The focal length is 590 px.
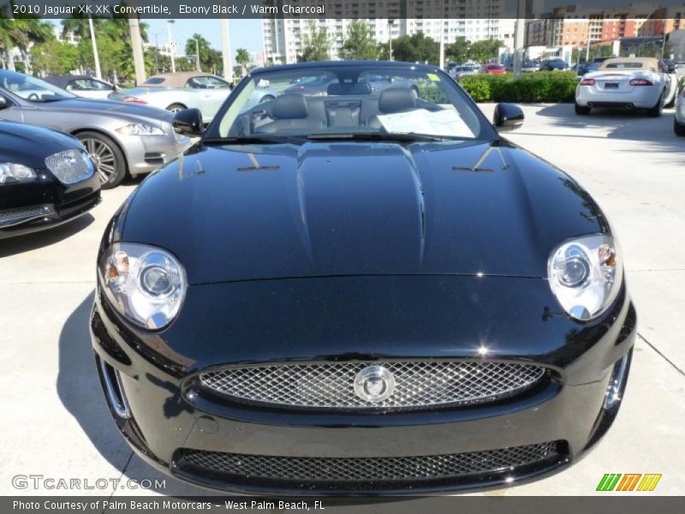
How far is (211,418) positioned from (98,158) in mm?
5663

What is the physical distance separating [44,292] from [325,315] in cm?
283

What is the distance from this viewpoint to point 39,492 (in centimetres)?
200

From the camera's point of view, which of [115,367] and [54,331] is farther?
[54,331]

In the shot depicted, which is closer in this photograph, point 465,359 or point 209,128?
point 465,359

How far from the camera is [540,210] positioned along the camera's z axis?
6.50 ft

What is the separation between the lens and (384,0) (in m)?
73.9

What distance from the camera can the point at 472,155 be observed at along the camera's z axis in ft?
8.25

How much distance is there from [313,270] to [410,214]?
0.43 meters

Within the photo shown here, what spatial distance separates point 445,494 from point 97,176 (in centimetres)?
433

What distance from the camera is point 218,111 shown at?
130 inches

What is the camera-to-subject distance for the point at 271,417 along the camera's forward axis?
153 centimetres

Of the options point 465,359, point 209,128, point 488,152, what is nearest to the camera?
point 465,359

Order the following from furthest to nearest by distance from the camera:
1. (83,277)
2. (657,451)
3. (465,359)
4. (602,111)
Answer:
1. (602,111)
2. (83,277)
3. (657,451)
4. (465,359)

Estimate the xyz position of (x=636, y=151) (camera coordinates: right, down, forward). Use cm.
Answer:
(438, -158, 883)

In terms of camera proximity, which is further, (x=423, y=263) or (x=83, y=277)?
(x=83, y=277)

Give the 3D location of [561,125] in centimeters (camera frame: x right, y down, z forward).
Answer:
(457, -274, 1237)

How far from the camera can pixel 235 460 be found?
1.63 metres

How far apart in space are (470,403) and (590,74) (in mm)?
13476

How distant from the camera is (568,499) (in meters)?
1.92

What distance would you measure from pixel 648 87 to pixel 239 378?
13506 millimetres

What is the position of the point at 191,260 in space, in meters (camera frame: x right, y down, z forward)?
(-0.45, 0.01, 1.77)

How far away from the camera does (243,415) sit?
1537 millimetres
